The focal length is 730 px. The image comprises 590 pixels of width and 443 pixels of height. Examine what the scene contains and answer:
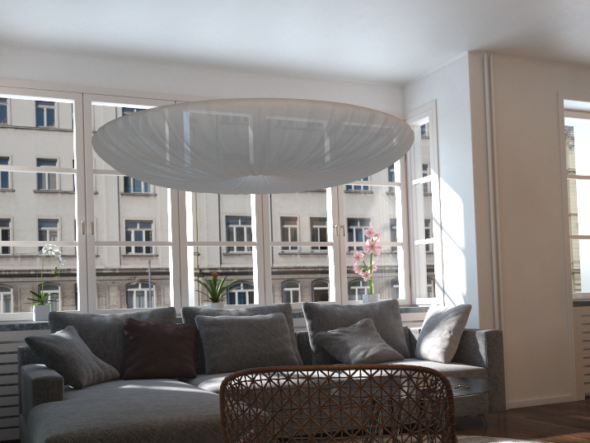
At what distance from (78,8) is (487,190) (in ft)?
10.5

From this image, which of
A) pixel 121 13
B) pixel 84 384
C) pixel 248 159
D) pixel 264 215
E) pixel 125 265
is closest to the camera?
pixel 248 159

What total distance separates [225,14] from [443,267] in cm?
264

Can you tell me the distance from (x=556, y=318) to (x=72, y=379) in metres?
3.80

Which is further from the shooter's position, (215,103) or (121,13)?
(121,13)

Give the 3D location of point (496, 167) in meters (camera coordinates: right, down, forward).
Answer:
(1.57, -0.42, 5.70)

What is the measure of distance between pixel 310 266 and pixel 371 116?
5256 centimetres

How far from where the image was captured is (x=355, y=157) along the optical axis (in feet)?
10.1

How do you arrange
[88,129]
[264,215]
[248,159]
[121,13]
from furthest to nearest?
[264,215] > [88,129] > [121,13] > [248,159]

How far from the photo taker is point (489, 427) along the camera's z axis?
4773 mm

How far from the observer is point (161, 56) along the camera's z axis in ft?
18.7

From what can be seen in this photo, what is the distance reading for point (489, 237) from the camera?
5.64 meters

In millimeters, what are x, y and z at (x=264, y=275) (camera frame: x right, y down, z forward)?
(-249, 442, 5892)

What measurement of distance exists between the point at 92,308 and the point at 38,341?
3.80ft

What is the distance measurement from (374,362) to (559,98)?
9.16 ft

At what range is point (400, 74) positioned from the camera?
6.30 meters

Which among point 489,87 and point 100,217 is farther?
point 100,217

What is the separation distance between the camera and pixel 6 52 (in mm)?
5313

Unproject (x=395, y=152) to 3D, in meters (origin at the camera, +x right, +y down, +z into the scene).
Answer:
(0.45, -0.30, 3.25)

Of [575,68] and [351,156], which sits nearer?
[351,156]

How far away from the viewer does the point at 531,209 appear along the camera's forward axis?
5.84m

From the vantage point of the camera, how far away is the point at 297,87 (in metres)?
6.20

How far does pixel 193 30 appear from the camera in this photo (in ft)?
17.0
